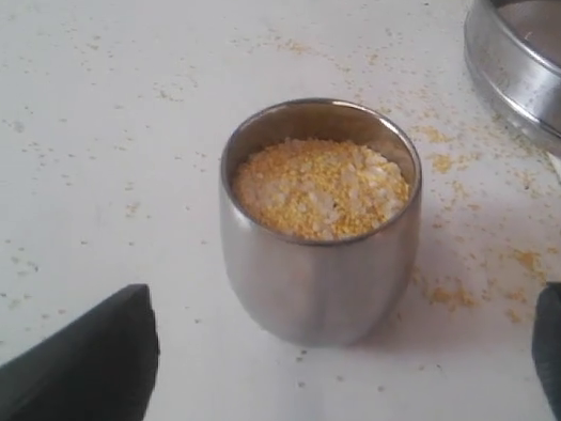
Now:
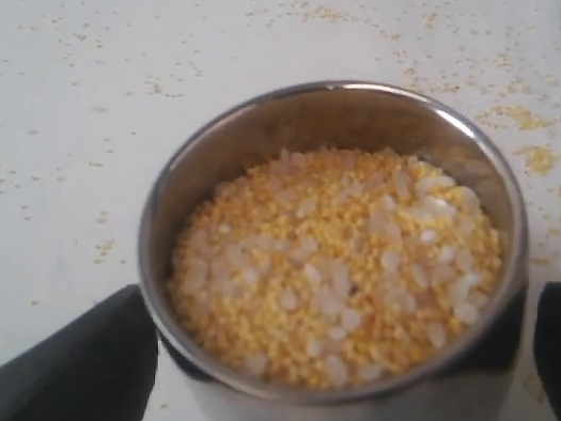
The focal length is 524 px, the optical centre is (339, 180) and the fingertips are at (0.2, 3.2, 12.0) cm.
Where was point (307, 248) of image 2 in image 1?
[309, 186]
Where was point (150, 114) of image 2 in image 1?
[159, 113]
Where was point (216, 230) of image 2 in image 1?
[255, 176]
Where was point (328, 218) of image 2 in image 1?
[318, 173]
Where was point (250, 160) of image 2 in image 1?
[267, 142]
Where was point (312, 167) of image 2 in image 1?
[305, 148]
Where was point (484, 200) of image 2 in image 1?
[402, 170]
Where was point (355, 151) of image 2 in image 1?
[329, 141]
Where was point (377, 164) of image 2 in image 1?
[343, 148]
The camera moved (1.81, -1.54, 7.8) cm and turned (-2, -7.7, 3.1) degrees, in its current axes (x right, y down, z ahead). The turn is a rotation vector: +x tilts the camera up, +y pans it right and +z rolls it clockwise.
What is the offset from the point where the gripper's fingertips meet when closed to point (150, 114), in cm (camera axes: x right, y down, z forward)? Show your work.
In image 1: (159, 113)
Lens distortion: small
With the camera's turn undone = (159, 113) rotated by (2, 7.7, -3.1) degrees = (230, 105)
Disparity in x = 230 - 150 = 80 px
Pixels from centre = 230 - 339 = -109 px
Depth = (focal length × move right - pixels from centre × move ahead) / disparity = (524 × 1.81 - (-109) × 7.8) / 80 = (948.44 - (-850.2)) / 80 = 1798.64 / 80 = 22.5 cm
Right of the camera = (x - centre x) × depth / focal length = (150 - 339) × 22.5 / 524 = -8.1 cm
Down from the camera = (y - centre y) × depth / focal length = (114 - 180) × 22.5 / 524 = -2.8 cm
From the fingertips = (right, down, depth) - fingertips = (-8.1, -2.8, 22.5) - (0.2, 3.2, 12.0) = (-8.3, -6.0, 10.5) cm
Between the fingers? no
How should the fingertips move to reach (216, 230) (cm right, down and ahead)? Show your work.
In image 1: (255, 176)
Lens distortion: small
With the camera's turn undone = (255, 176) rotated by (2, 7.7, -3.1) degrees = (325, 160)
Disparity in x = 325 - 216 = 109 px
Pixels from centre = 325 - 339 = -14 px
Depth = (focal length × move right - pixels from centre × move ahead) / disparity = (524 × 1.81 - (-14) × 7.8) / 109 = (948.44 - (-109.2)) / 109 = 1057.64 / 109 = 9.7 cm
Right of the camera = (x - centre x) × depth / focal length = (216 - 339) × 9.7 / 524 = -2.3 cm
Down from the camera = (y - centre y) × depth / focal length = (230 - 180) × 9.7 / 524 = 0.9 cm
From the fingertips = (right, down, depth) - fingertips = (-2.3, 0.9, 9.7) - (0.2, 3.2, 12.0) = (-2.5, -2.3, -2.3) cm
Between the fingers? no
